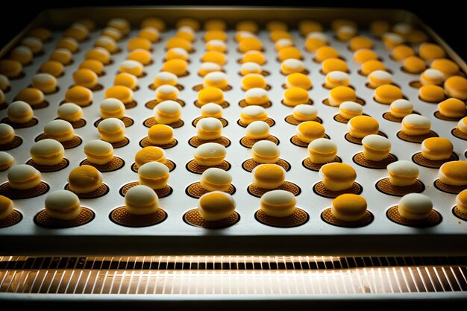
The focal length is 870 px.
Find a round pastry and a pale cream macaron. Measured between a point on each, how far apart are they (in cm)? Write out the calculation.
Round pastry: at (337, 176), depth ~ 95.5 cm
Pale cream macaron: at (215, 206), depth ~ 89.7 cm
Gap in the image plane ~ 13.5 cm
Depth gap = 95.5 - 89.7 = 5.8 cm
Distance = sqrt(gap in the image plane**2 + depth gap**2) = sqrt(13.5**2 + 5.8**2) = 14.7 cm
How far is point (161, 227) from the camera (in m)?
0.888
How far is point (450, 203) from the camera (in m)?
0.943
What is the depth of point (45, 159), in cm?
100.5
